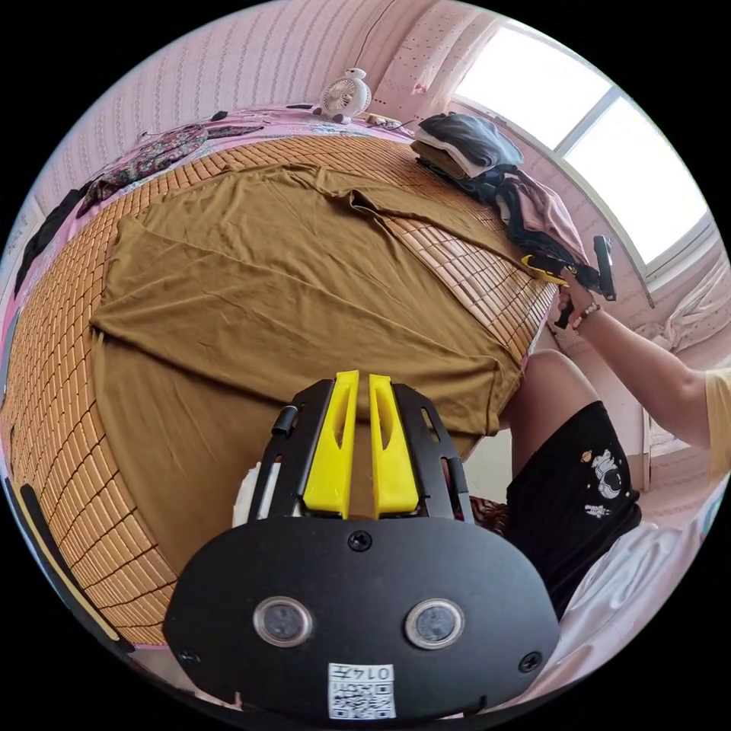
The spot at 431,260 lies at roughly 283 mm from the camera.
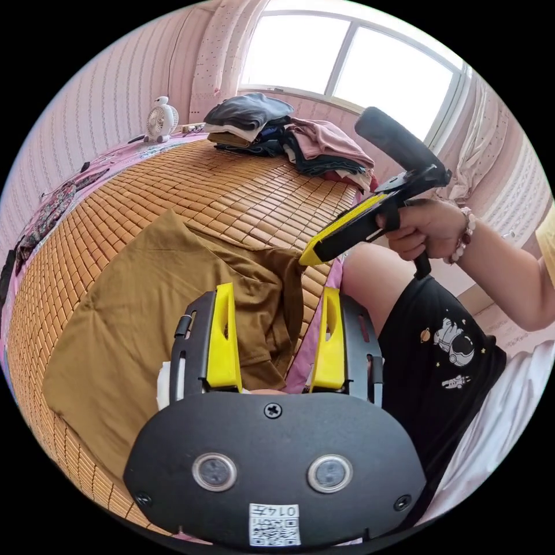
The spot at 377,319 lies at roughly 210 mm from the camera.
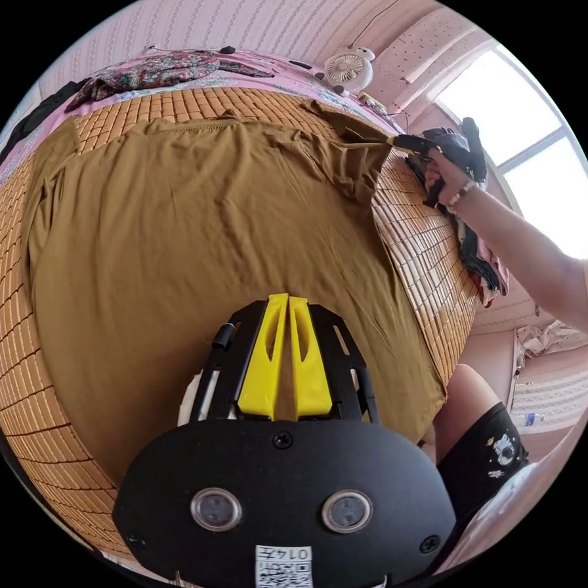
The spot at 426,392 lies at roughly 231 mm from the camera.
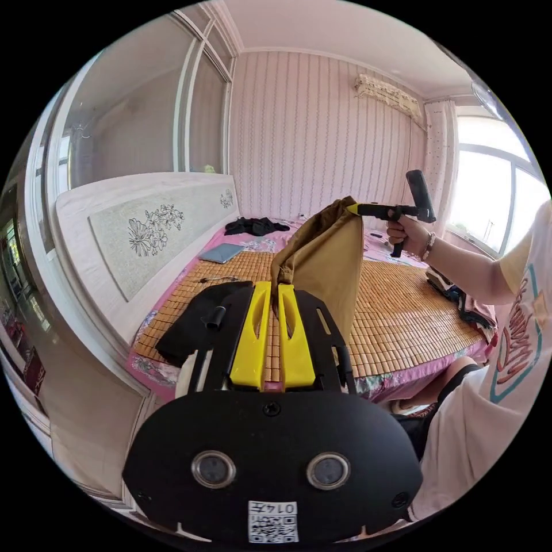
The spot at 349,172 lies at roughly 1590 mm from the camera.
